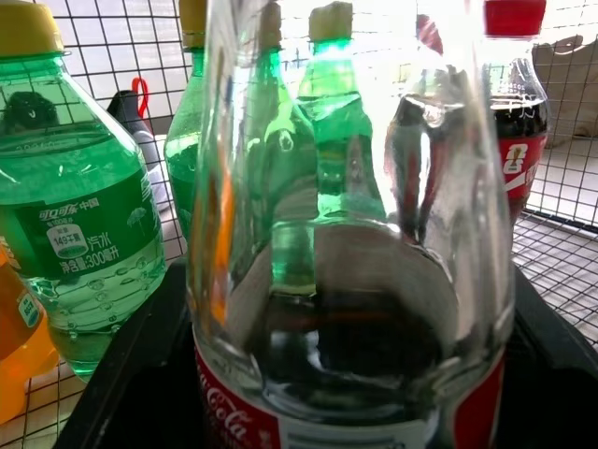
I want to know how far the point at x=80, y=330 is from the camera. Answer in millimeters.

It's about 145 mm away.

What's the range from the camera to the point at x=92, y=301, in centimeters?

About 13.9 cm from the camera.

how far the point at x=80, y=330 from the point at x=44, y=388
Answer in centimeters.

They're about 5.5 cm apart.

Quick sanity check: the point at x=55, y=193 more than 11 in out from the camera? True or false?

false

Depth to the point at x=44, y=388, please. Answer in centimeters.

17.1 cm.

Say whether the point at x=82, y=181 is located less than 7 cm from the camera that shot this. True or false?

false

